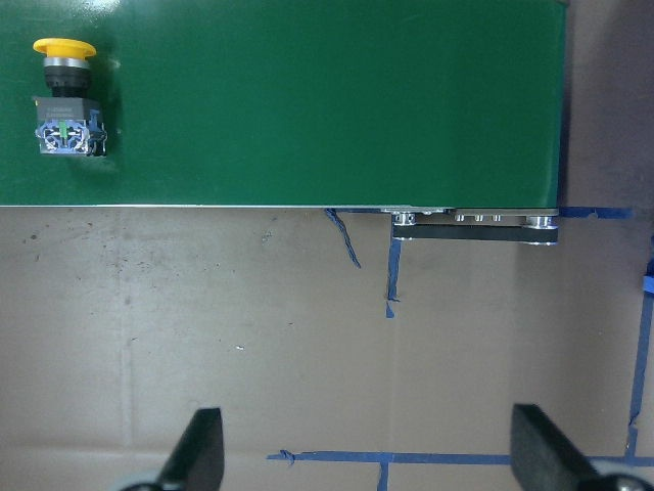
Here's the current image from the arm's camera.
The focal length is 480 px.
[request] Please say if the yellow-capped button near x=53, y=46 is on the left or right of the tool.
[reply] Confirmed: left.
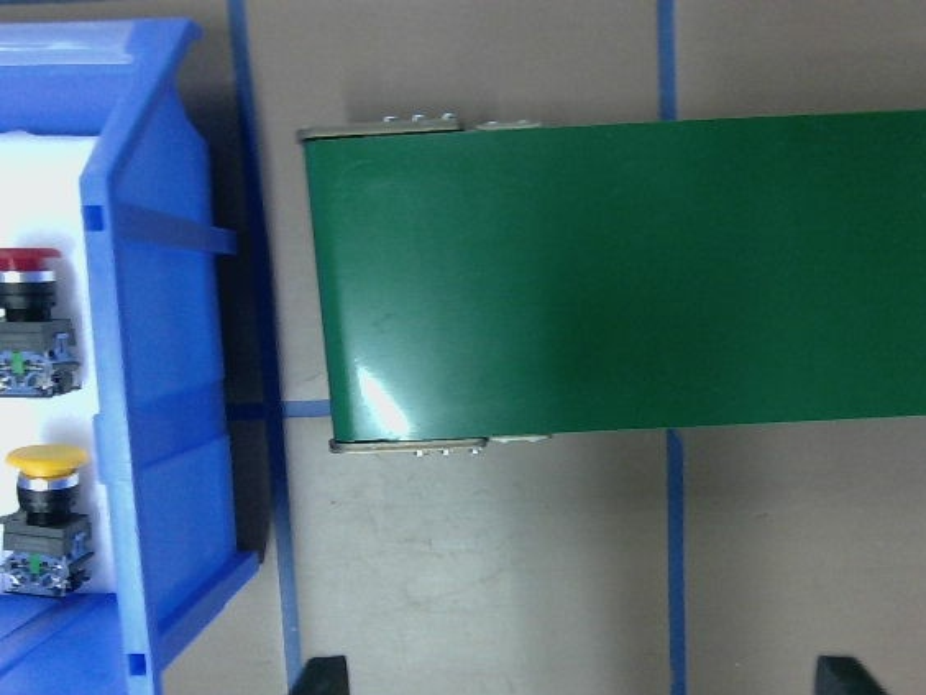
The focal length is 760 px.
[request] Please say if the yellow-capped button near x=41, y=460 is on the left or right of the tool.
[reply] Confirmed: left.
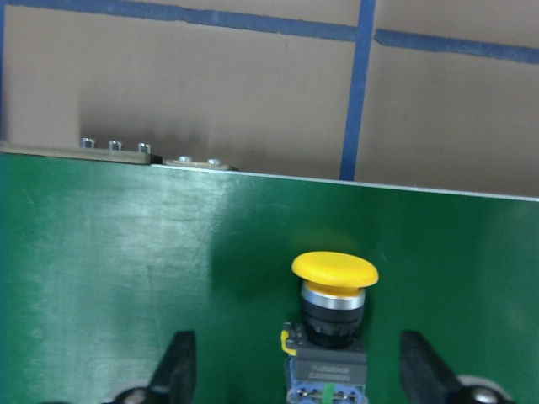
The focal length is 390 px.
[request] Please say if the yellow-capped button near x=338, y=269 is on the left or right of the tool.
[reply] Confirmed: right.
